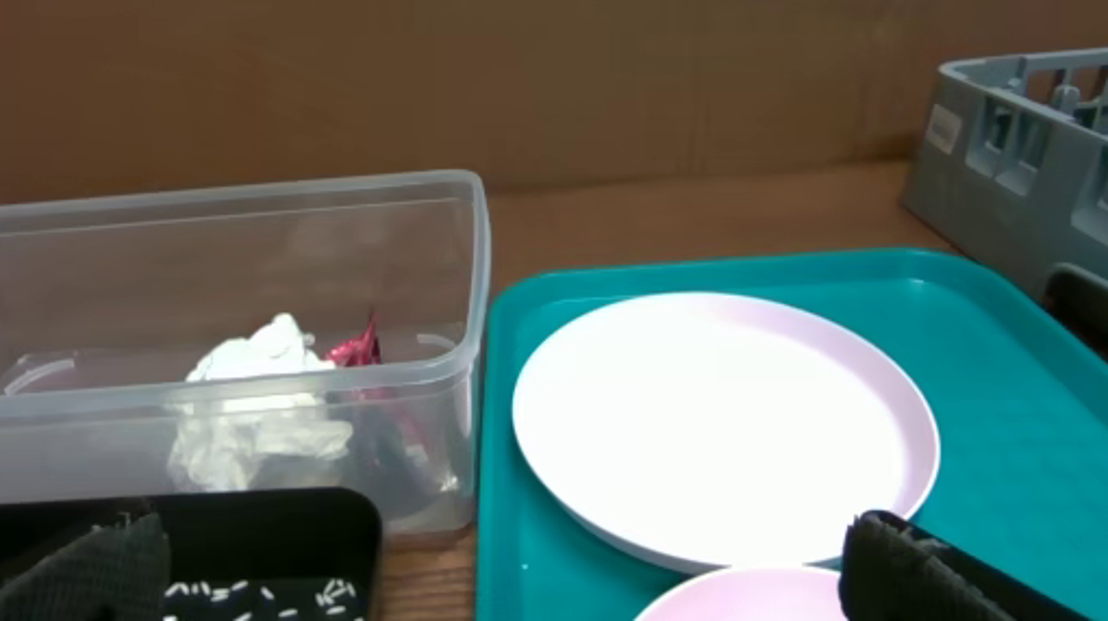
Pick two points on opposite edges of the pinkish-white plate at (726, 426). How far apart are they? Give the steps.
True size ≈ 18.2 cm
Opposite edges: (520, 445), (931, 413)
Size in pixels = √((931 − 520)² + (445 − 413)²) = 412 px
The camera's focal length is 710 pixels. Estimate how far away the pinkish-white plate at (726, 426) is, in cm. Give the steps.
Depth = focal length × true size / size in pixels = 710 × 18.2 / 412 = 31.4 cm
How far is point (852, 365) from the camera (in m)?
0.350
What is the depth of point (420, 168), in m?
0.618
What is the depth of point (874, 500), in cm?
28.7
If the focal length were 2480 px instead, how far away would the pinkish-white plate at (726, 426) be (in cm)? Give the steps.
Depth = focal length × true size / size in pixels = 2480 × 18.2 / 412 = 109.6 cm
